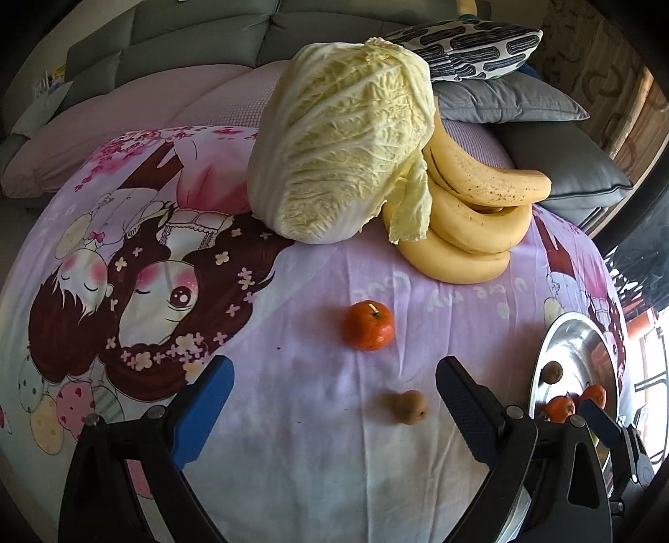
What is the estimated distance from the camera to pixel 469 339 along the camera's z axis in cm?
20.4

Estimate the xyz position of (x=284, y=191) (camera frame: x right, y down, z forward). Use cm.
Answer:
(-3.1, -6.2, 15.5)

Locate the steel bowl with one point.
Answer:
(543, 359)

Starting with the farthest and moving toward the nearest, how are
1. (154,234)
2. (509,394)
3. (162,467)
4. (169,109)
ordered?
(169,109), (154,234), (509,394), (162,467)

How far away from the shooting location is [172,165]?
0.849 feet

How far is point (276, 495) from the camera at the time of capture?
0.129m

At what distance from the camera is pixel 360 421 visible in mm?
164

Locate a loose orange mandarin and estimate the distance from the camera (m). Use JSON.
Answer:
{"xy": [368, 325], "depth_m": 0.172}

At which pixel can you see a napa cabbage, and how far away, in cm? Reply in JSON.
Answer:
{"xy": [343, 141], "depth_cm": 11.5}

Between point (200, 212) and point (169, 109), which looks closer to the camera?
point (200, 212)

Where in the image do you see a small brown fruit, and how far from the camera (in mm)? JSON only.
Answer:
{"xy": [410, 406], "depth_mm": 157}

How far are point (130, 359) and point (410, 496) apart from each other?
24.4 centimetres

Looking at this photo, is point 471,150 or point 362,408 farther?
point 471,150

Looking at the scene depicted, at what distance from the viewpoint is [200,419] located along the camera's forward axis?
0.075 metres

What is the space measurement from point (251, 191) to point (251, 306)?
0.088 m

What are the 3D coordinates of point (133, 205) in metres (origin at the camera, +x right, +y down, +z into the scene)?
(-0.226, -0.093, 0.214)

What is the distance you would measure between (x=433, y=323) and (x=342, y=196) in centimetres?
13.1

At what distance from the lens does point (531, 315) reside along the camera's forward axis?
0.730ft

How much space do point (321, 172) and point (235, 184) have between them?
165 millimetres

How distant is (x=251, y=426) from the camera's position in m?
0.152

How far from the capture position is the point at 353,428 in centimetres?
16.1
